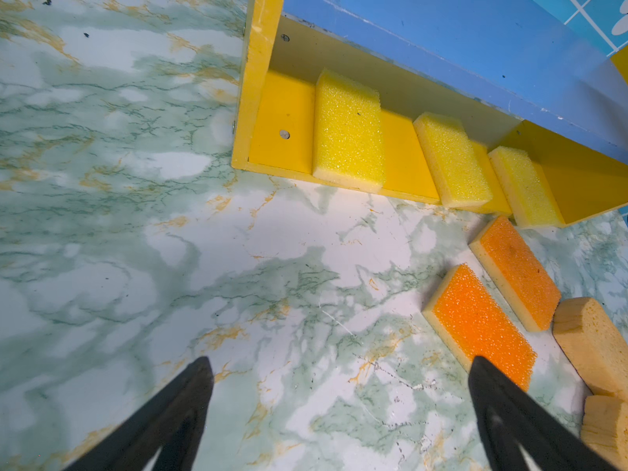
> How far back from the lens is pixel 342,374? Answer in a sentence.
The camera is separated from pixel 342,374 by 209 mm.
> How far back from the lens is pixel 189,97? Answer in a sentence.
The camera is separated from pixel 189,97 by 238 mm.
> How far back from the lens is pixel 292,82? Answer in a sentence.
The camera is separated from pixel 292,82 by 274 mm.
> How far back from the lens is pixel 387,225? Answer in a sentence.
The camera is separated from pixel 387,225 by 273 mm.
> How far back from the lens is pixel 612,105? Answer in a sentence.
The camera is separated from pixel 612,105 by 259 mm.
> How far back from the lens is pixel 79,320? Answer in a sentence.
The camera is separated from pixel 79,320 by 167 mm.
